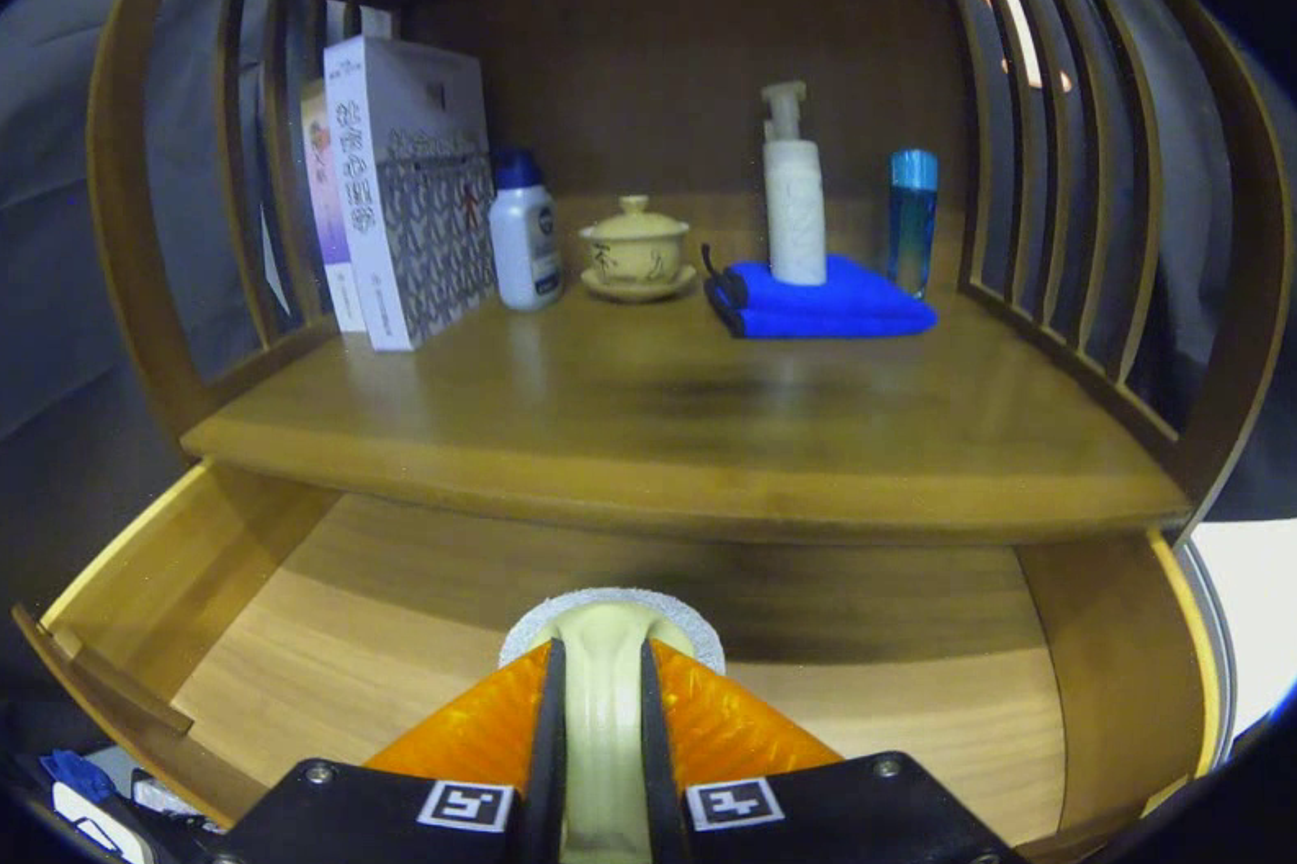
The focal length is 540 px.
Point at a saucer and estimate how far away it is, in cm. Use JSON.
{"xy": [630, 292], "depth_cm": 37.1}
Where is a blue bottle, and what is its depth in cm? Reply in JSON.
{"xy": [915, 169], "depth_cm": 28.8}
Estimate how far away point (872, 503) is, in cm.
17.0
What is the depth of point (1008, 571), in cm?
24.3
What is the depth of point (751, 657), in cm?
22.9
